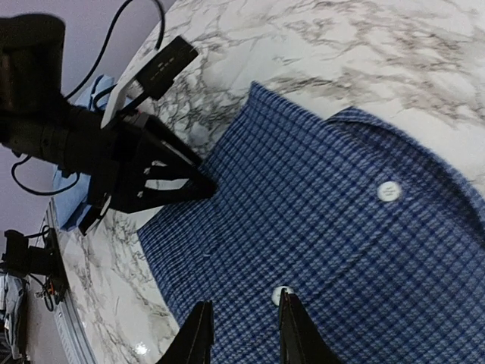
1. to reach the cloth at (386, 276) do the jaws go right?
Yes
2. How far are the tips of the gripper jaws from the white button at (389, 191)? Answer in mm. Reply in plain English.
The distance from the fingertips to the white button at (389, 191) is 113 millimeters.
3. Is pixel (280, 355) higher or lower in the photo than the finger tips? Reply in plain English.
In the photo, pixel (280, 355) appears lower than the finger tips.
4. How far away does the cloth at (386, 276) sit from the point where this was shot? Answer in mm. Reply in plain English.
In camera coordinates, the cloth at (386, 276) has a depth of 127 millimeters.
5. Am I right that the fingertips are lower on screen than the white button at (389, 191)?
Yes.
